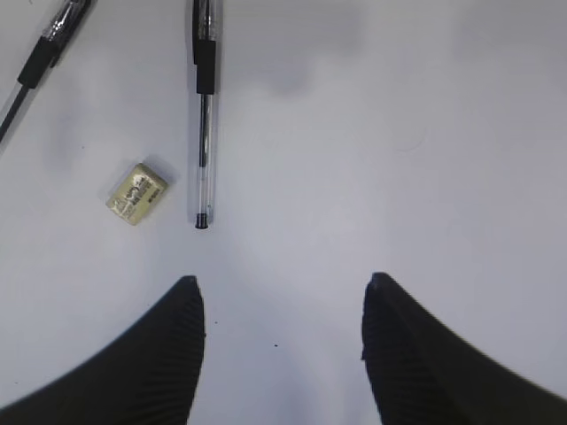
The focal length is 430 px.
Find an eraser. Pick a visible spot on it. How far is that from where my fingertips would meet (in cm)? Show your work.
Where the fingertips would meet: pixel (281, 286), depth: about 12.1 cm
Eraser: pixel (136, 192), depth: about 26.2 cm
Ahead = object depth - fingertip depth = 26.2 - 12.1 = 14.1 cm
Right of the fingertips: about -8.8 cm
Down from the fingertips: about -2.7 cm
Total distance = sqrt(ahead^2 + right^2 + down^2) = sqrt(14.1^2 + (-8.8)^2 + (-2.7)^2) = 16.8 cm
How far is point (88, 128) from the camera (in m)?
0.266
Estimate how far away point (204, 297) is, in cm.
29.1
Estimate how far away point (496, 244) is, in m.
0.279
